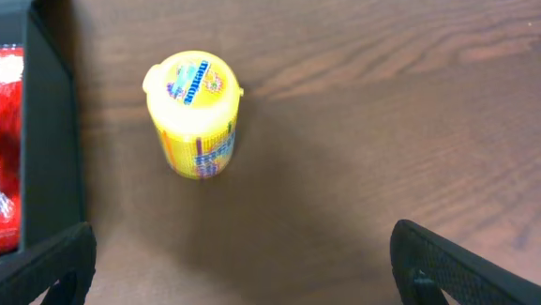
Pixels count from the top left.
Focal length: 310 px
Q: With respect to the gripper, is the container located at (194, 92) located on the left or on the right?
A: left
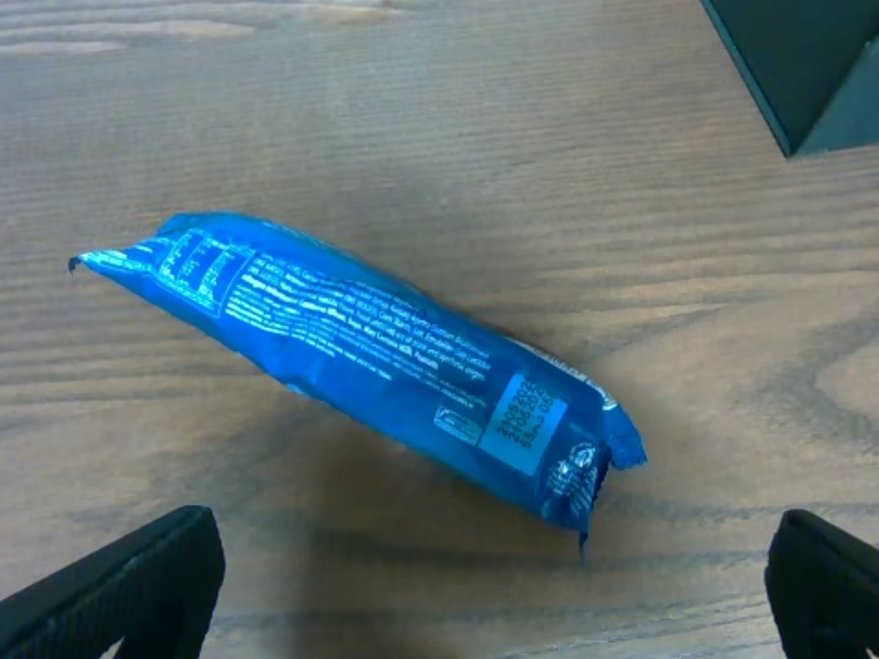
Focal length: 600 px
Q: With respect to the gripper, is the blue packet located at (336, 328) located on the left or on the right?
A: left
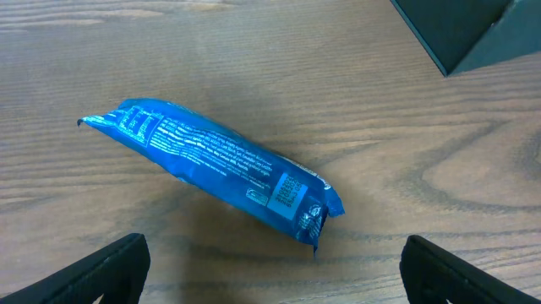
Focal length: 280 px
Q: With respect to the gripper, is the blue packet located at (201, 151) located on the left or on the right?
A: left
